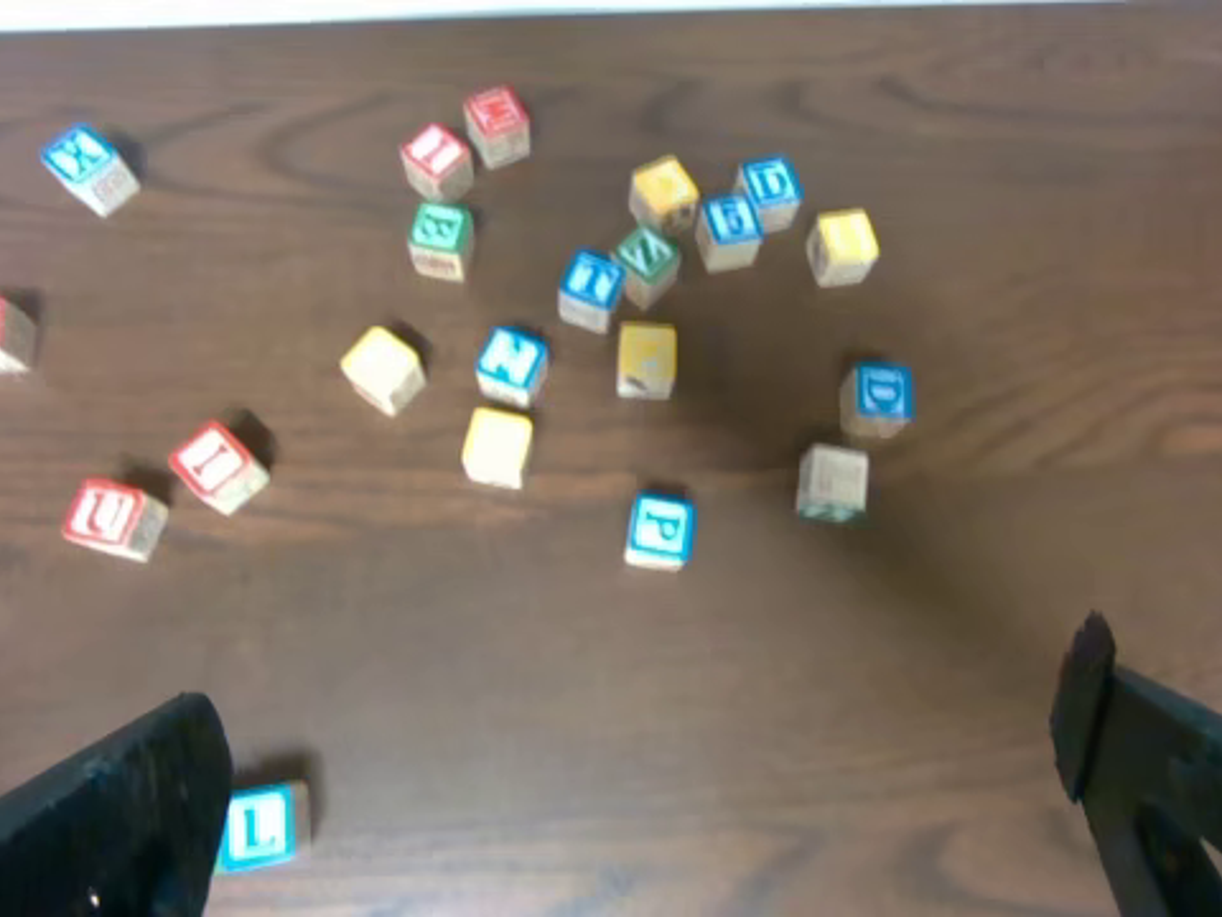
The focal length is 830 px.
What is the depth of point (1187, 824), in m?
0.071
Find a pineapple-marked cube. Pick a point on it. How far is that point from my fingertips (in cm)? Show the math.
Where the fingertips would meet: pixel (626, 758), depth: about 9.5 cm
Pineapple-marked cube: pixel (378, 365), depth: about 43.6 cm
Forward = object depth - fingertip depth = 43.6 - 9.5 = 34.1 cm
Right of the fingertips: about -13.2 cm
Down from the fingertips: about -8.2 cm
Distance = sqrt(forward^2 + right^2 + down^2) = sqrt(34.1^2 + (-13.2)^2 + (-8.2)^2) = 37.5 cm
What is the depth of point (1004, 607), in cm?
45.5
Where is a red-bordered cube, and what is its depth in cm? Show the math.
Pixel: (220, 472)
Edges: (192, 439), (246, 499)
Span in pixels = sqrt((246 - 192)^2 + (499 - 439)^2) = 81 px
Actual span: about 4.0 cm
Depth = focal length * actual span / span in pixels = 830 * 4.0 / 81 = 41.0 cm
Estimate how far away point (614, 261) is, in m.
0.468
